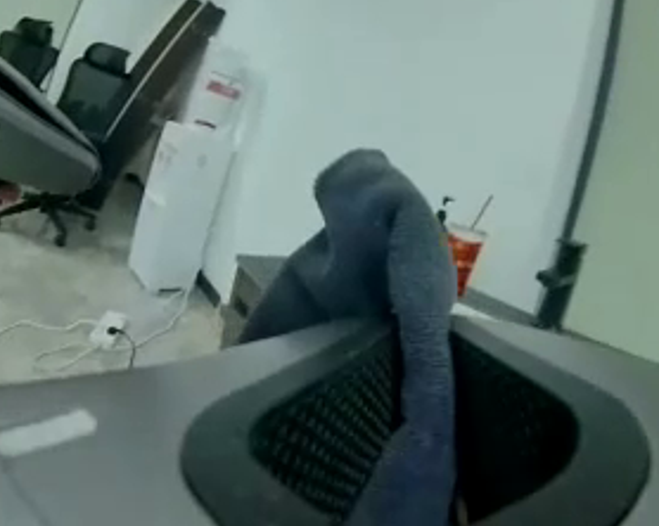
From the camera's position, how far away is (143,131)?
2.453m

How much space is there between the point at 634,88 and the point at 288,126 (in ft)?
4.408

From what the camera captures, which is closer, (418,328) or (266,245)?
(418,328)

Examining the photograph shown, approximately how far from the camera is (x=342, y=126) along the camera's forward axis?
1246mm

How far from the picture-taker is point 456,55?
883mm

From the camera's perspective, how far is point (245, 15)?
200.9 centimetres

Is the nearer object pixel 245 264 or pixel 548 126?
pixel 245 264

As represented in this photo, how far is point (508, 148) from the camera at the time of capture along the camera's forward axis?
0.789 metres

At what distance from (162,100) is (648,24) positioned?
2.860 m

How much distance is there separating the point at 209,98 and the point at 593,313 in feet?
5.998

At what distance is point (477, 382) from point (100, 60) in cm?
270.9

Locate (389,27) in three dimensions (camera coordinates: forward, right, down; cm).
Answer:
(107.9, 18.6, -83.9)

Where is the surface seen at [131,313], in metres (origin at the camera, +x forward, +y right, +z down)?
(1.646, -0.881, 0.261)

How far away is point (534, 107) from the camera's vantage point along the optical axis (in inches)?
28.48

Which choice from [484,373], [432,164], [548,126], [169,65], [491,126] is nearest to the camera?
[484,373]

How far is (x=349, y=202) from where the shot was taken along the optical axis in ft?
0.353

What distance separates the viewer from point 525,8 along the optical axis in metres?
0.702

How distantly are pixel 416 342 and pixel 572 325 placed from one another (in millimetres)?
1030

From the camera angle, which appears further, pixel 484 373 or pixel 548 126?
pixel 548 126

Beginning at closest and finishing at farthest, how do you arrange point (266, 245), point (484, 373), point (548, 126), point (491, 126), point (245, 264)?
point (484, 373) < point (245, 264) < point (548, 126) < point (491, 126) < point (266, 245)

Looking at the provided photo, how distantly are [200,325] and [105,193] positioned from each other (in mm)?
1476

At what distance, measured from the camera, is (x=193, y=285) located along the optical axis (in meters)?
2.024

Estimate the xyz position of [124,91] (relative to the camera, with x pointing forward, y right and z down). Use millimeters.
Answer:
(2146, -1430, -1020)
